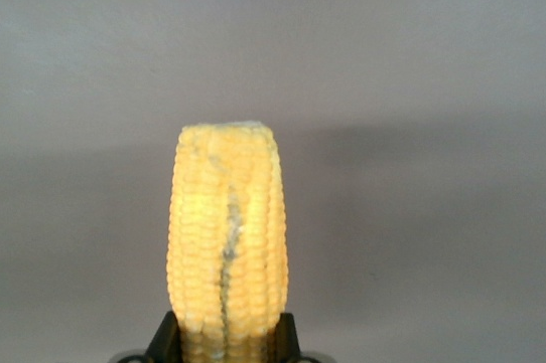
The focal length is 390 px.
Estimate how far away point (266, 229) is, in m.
0.148
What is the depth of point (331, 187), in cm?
29.2
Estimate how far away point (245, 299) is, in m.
0.145
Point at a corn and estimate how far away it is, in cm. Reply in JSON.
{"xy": [227, 249], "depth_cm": 14.4}
